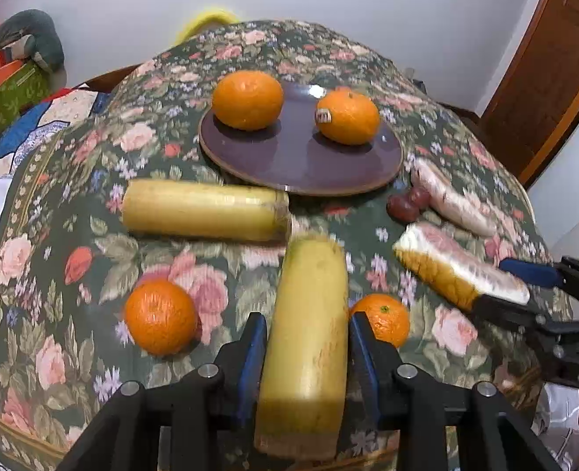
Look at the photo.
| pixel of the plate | <301, 166> |
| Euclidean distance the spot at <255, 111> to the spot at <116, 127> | 6.2 inches |
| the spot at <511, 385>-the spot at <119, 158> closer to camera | the spot at <511, 385> |
